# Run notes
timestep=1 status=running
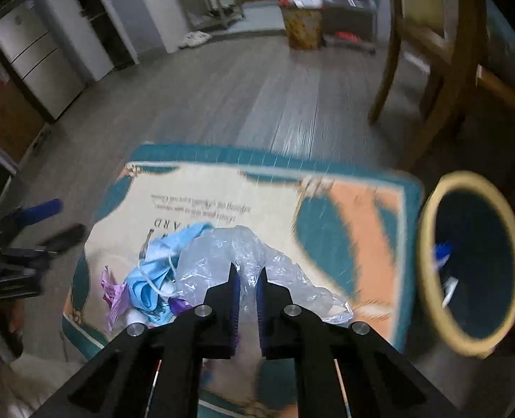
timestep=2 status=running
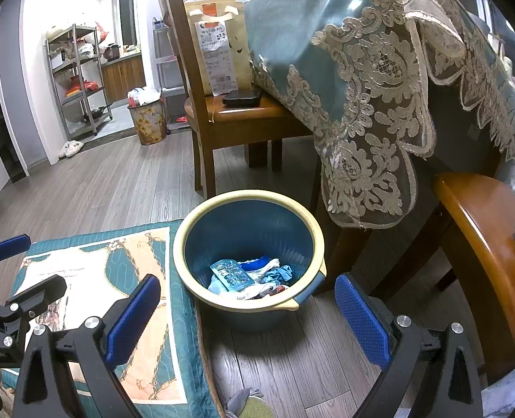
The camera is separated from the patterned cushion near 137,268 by thirty-four centimetres.
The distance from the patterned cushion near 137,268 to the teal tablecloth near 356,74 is forty-six centimetres.
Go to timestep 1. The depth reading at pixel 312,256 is twenty-five centimetres.
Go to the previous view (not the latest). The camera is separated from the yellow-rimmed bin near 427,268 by eighteen centimetres.
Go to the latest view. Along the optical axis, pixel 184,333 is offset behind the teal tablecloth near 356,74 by six centimetres.
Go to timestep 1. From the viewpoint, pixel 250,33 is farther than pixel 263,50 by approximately twenty-five centimetres.
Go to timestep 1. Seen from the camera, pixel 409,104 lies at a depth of sixty-eight centimetres.
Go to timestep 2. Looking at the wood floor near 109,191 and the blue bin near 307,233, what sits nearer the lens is the blue bin.
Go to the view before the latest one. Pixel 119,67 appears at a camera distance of one hundred sixty-four centimetres.
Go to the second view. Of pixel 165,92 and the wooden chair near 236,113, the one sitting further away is pixel 165,92.
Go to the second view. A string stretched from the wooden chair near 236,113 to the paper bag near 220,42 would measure twenty-four centimetres.
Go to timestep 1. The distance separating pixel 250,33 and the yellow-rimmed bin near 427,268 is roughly one hundred eighty-four centimetres.
